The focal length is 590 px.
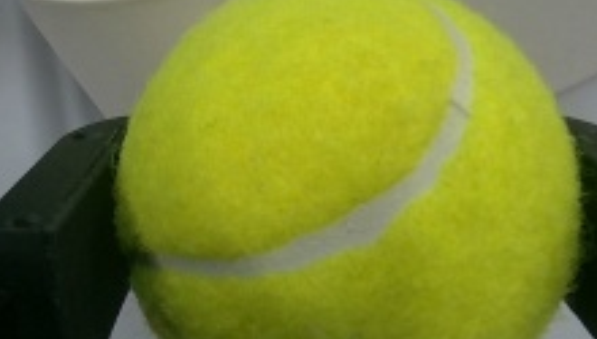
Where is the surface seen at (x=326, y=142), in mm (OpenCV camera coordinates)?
(3, -3, 68)

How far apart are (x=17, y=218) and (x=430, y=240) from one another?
0.050m

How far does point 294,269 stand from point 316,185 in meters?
0.010

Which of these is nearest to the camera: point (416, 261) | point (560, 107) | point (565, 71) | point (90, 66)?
point (416, 261)

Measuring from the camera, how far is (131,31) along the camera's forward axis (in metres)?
0.123

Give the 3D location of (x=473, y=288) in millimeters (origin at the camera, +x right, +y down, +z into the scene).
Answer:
(20, 14, 69)

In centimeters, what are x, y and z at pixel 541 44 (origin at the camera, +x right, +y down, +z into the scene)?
(8.5, -4.4, 20.7)

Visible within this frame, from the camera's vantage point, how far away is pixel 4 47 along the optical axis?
31.0 centimetres

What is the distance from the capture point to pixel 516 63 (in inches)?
3.12

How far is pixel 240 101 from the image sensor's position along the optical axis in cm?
7.2

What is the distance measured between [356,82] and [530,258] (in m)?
0.031

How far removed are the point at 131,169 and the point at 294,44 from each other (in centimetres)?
2.9

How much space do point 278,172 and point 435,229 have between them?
19 millimetres

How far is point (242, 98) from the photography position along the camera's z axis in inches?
2.85

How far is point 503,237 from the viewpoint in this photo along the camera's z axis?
71mm

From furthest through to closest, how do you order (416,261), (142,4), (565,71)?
(565,71) → (142,4) → (416,261)

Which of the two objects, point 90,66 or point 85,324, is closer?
point 85,324

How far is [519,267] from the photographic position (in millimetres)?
72

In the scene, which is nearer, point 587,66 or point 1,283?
point 1,283

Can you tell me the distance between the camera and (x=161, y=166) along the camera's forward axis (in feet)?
0.252

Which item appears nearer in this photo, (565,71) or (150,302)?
(150,302)

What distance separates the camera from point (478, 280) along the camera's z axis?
69 millimetres
